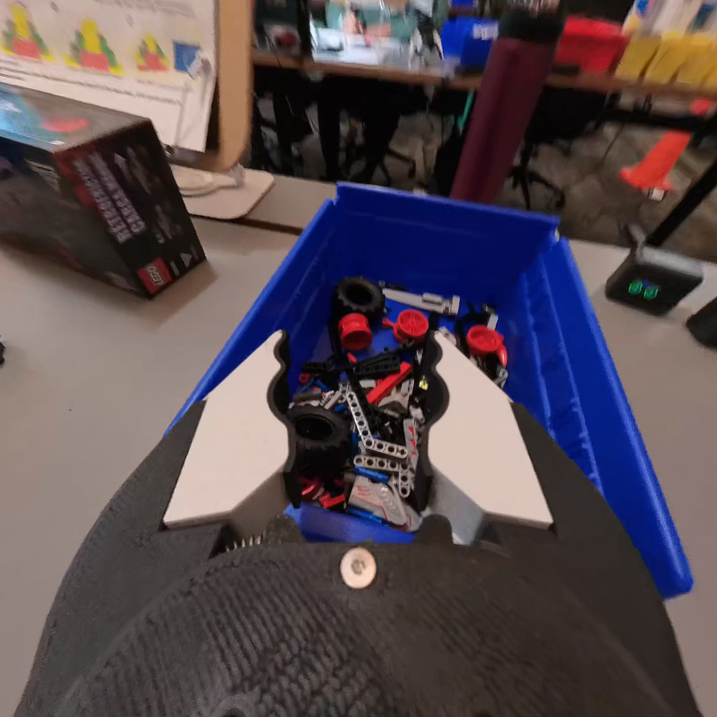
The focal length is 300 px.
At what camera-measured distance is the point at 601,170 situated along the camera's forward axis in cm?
261.6

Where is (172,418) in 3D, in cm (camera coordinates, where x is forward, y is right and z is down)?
(24.5, -15.2, 4.9)

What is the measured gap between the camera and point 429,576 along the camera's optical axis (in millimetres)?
49

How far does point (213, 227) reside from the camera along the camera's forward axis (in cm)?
42.4

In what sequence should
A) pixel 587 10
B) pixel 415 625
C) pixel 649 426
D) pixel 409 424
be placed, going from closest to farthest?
1. pixel 415 625
2. pixel 409 424
3. pixel 649 426
4. pixel 587 10

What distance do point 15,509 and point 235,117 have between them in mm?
384

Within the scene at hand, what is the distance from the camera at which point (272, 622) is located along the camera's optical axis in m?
0.044

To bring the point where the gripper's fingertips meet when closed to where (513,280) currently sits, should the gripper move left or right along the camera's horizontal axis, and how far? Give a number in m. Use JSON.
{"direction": "right", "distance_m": 0.165}

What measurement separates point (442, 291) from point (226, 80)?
0.311 m

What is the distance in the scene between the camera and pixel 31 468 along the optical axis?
0.215 m

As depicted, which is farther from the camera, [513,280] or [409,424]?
[513,280]

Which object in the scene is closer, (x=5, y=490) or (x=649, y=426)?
(x=5, y=490)

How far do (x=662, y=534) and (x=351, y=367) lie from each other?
0.199 metres

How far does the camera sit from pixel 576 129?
154.7cm

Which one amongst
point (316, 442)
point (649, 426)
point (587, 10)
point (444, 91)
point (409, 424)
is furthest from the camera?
point (587, 10)

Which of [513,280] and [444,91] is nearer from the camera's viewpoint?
[513,280]

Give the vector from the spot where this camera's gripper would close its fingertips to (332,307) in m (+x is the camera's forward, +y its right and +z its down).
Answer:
(0.160, -0.027, -0.039)

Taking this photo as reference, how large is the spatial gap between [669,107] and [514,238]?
5.708 ft

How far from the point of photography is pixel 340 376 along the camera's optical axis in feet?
0.893

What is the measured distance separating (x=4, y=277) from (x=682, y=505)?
27.41 inches

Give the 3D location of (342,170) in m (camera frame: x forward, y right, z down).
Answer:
(1.987, -0.107, -1.245)

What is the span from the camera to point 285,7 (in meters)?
1.111

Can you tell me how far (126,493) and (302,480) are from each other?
0.143 metres

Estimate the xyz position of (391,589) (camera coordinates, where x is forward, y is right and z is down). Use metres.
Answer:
(0.047, 0.005, 0.036)

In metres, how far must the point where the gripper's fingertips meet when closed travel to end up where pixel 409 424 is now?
0.099

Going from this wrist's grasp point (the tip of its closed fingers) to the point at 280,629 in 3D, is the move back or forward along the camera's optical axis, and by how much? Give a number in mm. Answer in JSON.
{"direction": "back", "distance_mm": 110}

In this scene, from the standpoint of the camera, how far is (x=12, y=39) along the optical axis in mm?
329
